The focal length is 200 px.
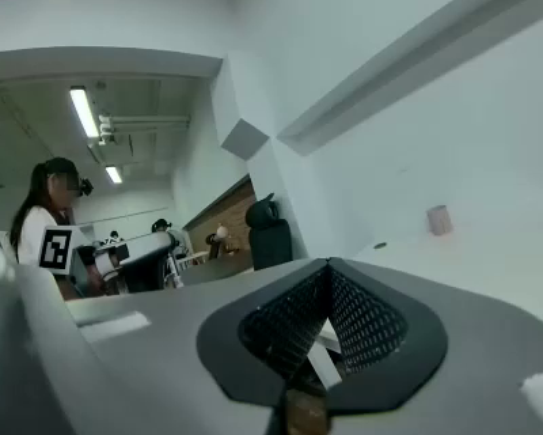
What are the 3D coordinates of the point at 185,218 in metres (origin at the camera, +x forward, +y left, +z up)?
(5.426, 2.194, -0.074)

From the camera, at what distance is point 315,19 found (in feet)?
2.179

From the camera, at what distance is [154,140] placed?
446.6cm

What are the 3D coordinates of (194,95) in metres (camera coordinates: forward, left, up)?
(3.002, 1.353, 1.855)

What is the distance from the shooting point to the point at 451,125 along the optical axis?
49.2cm

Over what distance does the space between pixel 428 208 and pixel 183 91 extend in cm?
391.9

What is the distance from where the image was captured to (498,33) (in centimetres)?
20.8

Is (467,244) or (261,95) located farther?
(261,95)

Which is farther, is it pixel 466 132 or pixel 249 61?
pixel 249 61

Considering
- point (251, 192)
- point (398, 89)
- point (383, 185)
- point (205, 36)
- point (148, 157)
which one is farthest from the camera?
point (148, 157)

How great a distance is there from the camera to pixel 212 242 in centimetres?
335.8

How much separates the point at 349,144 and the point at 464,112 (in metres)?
0.558

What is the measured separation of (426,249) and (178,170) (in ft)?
17.830

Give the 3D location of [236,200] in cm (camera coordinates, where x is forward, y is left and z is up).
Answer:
(249.8, 40.9, 19.1)

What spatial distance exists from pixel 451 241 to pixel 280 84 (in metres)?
1.133

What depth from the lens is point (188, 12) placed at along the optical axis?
1.112m

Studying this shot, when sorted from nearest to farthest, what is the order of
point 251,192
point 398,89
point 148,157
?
point 398,89 < point 251,192 < point 148,157

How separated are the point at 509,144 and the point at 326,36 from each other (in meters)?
0.874

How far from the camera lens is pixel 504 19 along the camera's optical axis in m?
0.165

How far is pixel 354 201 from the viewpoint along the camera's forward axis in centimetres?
100.2

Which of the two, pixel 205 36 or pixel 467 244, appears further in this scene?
pixel 205 36

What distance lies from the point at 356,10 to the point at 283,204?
1056 millimetres

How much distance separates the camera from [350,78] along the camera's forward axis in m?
0.649
